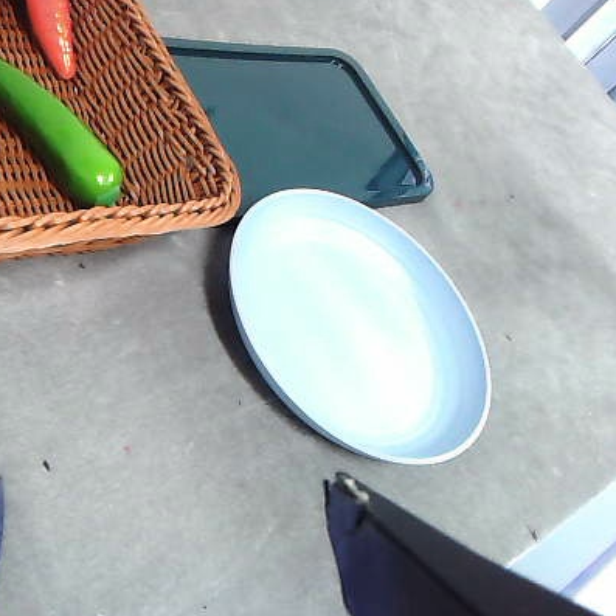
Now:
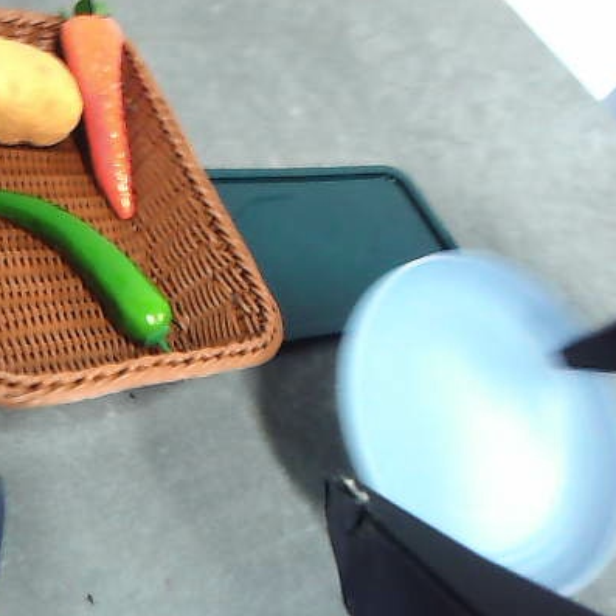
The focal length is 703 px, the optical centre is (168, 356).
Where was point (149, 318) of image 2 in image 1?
[99, 178]
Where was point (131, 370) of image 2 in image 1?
[82, 220]
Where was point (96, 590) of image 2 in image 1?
[53, 456]
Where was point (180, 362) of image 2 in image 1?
[135, 216]
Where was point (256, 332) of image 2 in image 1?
[213, 193]
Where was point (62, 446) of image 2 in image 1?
[8, 312]
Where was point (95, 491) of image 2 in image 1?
[46, 359]
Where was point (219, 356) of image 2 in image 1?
[176, 212]
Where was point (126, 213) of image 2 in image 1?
[67, 72]
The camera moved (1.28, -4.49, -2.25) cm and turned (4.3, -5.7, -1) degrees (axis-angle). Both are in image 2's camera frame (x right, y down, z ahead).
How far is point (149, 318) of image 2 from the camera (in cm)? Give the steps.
Same point in image 1: (99, 178)
Lens distortion: small
Without the rotation = (99, 178) rotated by (-4.3, 5.7, 1) degrees = (172, 233)
Disparity in y = 233 − 318 = -85 px
Pixels from centre = 233 − 356 = -123 px
Depth = (focal length × move down − pixels from centre × move ahead) ÷ disparity = (703 × (-4.49) − (-123) × (-2.25)) ÷ (-85) = (-3156.47 − 276.75) ÷ (-85) = -3433.22 ÷ (-85) = 40.4 cm
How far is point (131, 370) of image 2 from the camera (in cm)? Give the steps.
Same point in image 1: (82, 220)
Lens distortion: small
Without the rotation = (82, 220) rotated by (-4.3, 5.7, 1) degrees = (155, 274)
Disparity in y = 274 − 370 = -96 px
Pixels from centre = 274 − 356 = -82 px
Depth = (focal length × move down − pixels from centre × move ahead) ÷ disparity = (703 × (-4.49) − (-82) × (-2.25)) ÷ (-96) = (-3156.47 − 184.5) ÷ (-96) = -3340.97 ÷ (-96) = 34.8 cm
